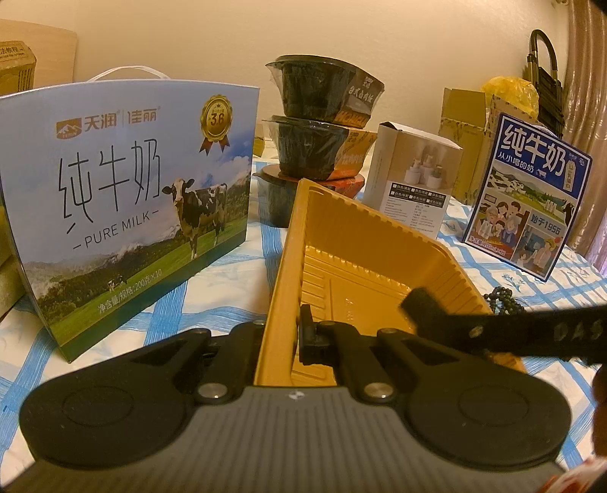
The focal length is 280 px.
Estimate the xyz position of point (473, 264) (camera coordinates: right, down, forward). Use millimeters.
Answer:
(309, 43, 424)

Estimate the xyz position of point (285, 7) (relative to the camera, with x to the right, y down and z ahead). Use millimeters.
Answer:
(-49, -976, 888)

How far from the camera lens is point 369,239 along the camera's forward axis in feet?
1.055

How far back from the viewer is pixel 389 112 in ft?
3.846

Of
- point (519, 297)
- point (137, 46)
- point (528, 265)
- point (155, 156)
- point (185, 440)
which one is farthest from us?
point (137, 46)

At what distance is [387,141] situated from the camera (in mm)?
447

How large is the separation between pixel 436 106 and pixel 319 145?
116.7cm

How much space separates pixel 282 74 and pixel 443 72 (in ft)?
3.993

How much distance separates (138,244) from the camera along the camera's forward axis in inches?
8.18

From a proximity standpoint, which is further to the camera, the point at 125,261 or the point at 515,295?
the point at 515,295

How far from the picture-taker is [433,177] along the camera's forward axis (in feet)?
1.442

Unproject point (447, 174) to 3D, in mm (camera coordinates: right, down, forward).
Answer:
(264, -115, 436)

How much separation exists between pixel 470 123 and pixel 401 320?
866mm

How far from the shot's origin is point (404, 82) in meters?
1.106

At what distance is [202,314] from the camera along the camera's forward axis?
24.4cm

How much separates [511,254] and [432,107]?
3.344 ft

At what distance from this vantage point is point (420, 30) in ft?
3.196

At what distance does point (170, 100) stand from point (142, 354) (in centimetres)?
19.3

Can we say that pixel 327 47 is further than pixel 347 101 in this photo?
Yes

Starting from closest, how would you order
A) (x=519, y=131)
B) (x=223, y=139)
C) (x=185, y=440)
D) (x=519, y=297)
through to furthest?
(x=185, y=440), (x=223, y=139), (x=519, y=297), (x=519, y=131)

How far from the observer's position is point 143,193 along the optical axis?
0.653ft

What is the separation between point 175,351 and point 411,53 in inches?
56.74

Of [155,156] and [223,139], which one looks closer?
[155,156]
